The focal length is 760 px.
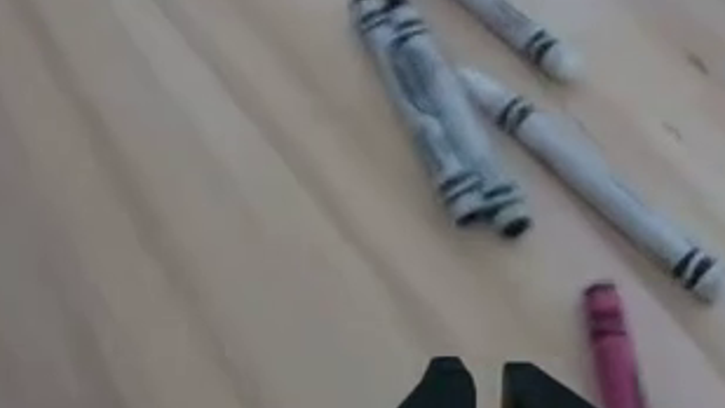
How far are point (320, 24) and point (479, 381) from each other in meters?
0.154

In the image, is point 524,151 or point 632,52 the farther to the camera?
point 632,52

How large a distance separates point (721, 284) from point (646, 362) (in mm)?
29

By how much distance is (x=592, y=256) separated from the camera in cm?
18.5

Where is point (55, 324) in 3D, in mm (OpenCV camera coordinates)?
(-68, 27, 173)

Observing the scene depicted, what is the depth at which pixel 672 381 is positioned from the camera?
6.57 inches

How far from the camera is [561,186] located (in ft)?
0.647

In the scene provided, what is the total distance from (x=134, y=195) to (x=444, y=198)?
7.6 cm

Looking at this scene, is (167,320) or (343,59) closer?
(167,320)

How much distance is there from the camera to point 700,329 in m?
0.174

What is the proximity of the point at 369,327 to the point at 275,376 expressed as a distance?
0.078 feet

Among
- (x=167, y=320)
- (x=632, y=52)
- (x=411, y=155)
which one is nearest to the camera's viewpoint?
(x=167, y=320)

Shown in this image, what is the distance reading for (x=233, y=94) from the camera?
21.2 cm

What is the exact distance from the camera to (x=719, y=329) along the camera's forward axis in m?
0.174

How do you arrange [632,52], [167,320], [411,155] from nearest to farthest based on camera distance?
1. [167,320]
2. [411,155]
3. [632,52]

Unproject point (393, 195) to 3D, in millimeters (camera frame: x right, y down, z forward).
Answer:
(8, -2, 194)

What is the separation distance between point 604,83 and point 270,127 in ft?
0.311

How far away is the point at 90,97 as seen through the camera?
210 mm

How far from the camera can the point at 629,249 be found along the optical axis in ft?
0.612

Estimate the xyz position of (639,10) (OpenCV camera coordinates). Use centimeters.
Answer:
(8.6, -6.0, 23.5)

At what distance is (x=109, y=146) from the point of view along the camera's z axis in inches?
7.92

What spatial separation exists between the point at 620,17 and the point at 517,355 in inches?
4.68

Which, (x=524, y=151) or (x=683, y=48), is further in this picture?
(x=683, y=48)
